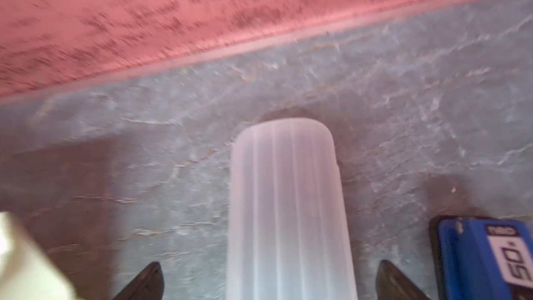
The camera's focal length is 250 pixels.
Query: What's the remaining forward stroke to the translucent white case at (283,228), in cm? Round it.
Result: 5 centimetres.
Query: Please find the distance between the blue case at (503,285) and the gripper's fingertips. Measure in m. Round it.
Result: 0.10 metres.
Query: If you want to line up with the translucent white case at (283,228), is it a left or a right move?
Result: Right.
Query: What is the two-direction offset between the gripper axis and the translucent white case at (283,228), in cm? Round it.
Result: Right by 1 centimetre; down by 3 centimetres.
